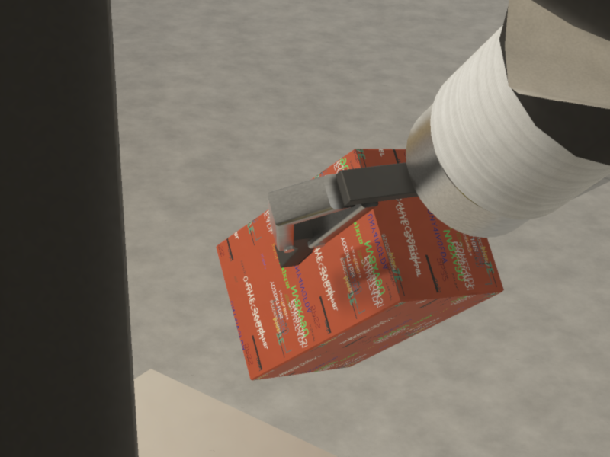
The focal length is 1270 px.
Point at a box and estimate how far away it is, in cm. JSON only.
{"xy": [352, 283], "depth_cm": 59.9}
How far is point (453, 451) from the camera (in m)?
1.74
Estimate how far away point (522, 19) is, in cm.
38.1
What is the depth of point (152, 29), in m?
3.25
